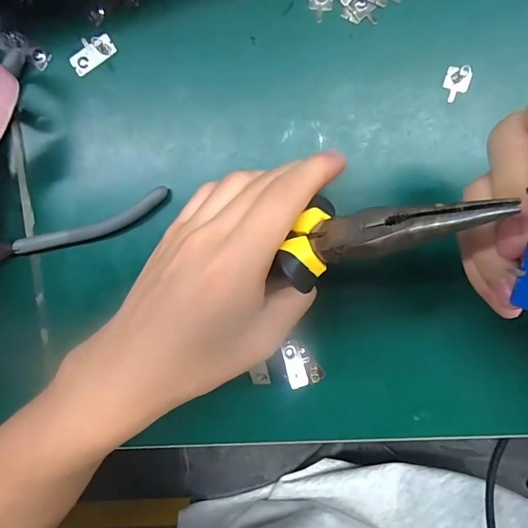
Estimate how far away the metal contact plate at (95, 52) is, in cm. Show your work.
Endpoints: (71, 65), (110, 37)
Real size ≈ 3.0 cm
Apparent size = √((110 − 71)² + (65 − 37)²) = 48 px
Focal length ≈ 370 px
Depth = focal length × real size ÷ apparent size = 370 × 3.0 ÷ 48 = 23.1 cm
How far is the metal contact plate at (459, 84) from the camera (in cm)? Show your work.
Endpoints: (462, 65), (450, 103)
Real size ≈ 2.4 cm
Apparent size = √((462 − 450)² + (103 − 65)²) = 40 px
Depth = focal length × real size ÷ apparent size = 370 × 2.4 ÷ 40 = 22.2 cm
